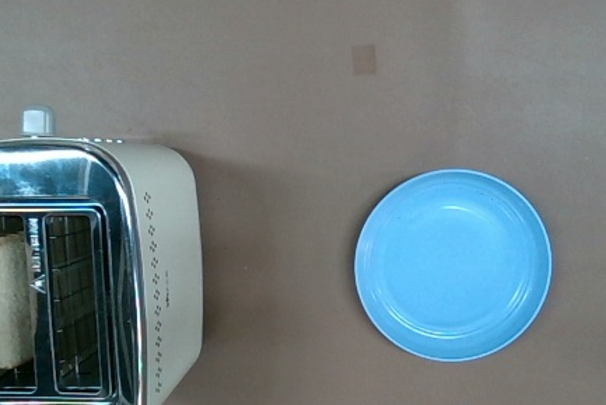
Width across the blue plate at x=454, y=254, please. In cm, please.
About 19.8 centimetres
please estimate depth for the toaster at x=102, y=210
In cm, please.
About 39.8 centimetres
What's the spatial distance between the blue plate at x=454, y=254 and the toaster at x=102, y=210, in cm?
About 34.2 centimetres
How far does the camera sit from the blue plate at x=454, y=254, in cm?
About 56.3 centimetres
